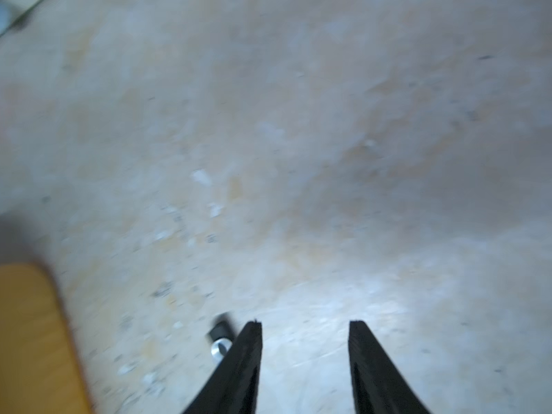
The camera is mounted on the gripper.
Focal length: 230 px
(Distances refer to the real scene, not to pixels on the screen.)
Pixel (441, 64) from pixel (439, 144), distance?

0.052 meters

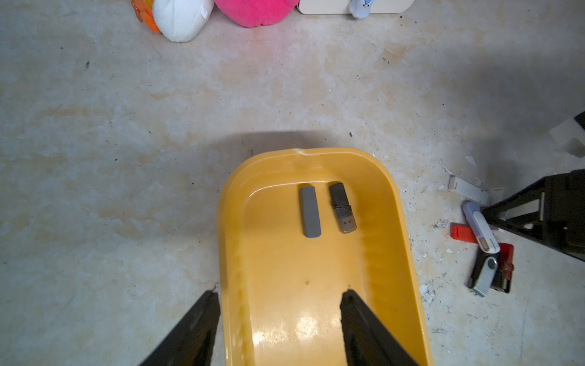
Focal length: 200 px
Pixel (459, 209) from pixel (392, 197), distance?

0.152 meters

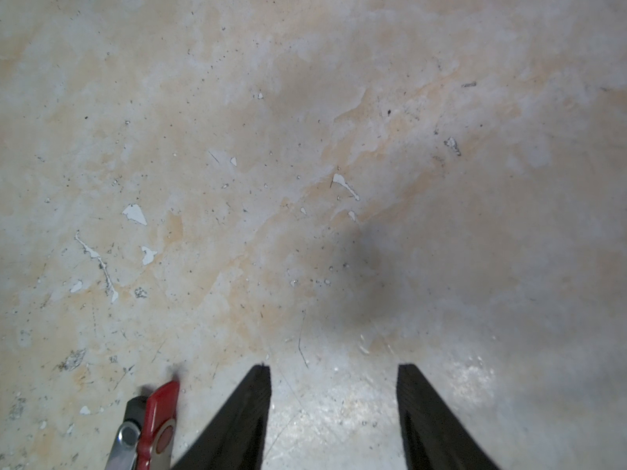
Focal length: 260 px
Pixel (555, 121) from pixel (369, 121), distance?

0.097 meters

